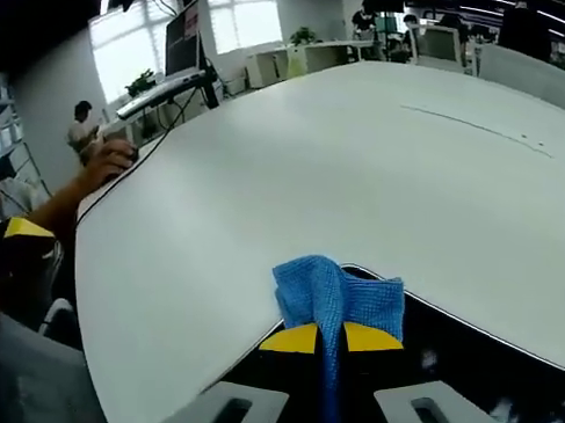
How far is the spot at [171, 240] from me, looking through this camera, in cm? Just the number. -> 22.7
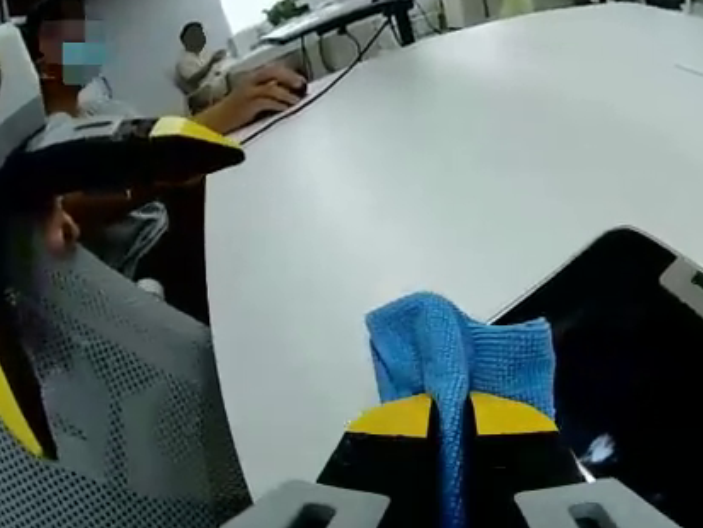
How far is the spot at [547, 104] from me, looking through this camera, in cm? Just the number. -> 27.3
